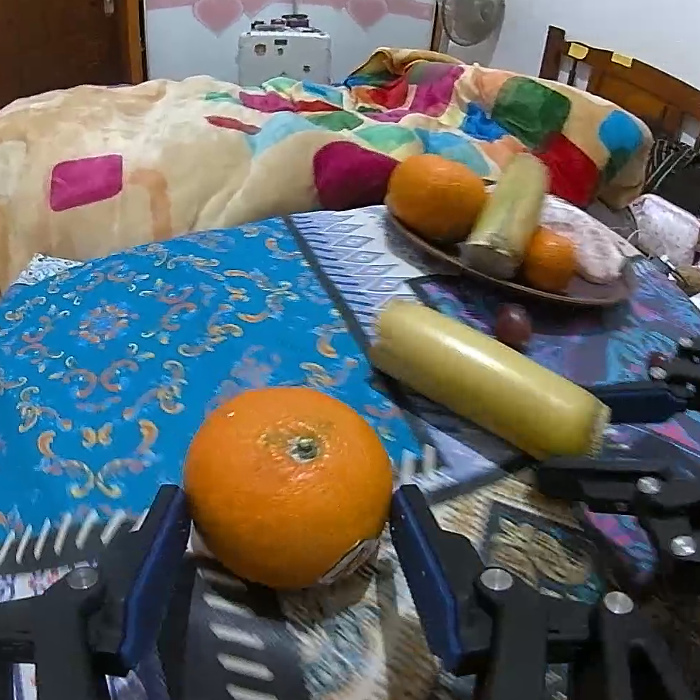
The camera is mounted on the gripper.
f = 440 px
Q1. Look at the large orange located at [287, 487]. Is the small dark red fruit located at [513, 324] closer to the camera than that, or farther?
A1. farther

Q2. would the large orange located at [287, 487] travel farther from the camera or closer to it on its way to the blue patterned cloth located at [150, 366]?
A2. farther

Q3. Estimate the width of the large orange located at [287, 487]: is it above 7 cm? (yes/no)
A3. no

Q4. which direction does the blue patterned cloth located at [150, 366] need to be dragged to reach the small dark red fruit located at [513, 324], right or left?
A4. right

